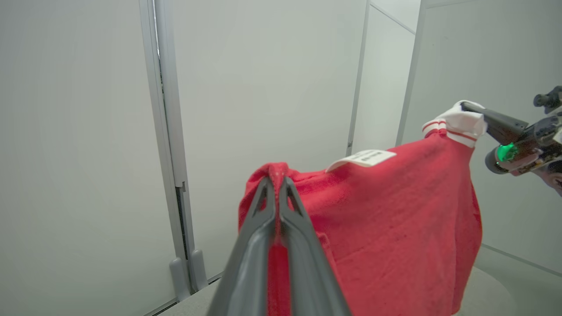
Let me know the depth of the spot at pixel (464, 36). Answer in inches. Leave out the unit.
29.4
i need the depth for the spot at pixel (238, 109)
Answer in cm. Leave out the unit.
71.3
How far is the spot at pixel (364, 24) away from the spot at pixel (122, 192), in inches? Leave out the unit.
47.9
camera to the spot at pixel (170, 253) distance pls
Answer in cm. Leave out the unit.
69.1
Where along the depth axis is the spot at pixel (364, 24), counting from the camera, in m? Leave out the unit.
1.056
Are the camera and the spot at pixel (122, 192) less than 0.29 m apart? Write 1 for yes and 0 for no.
0
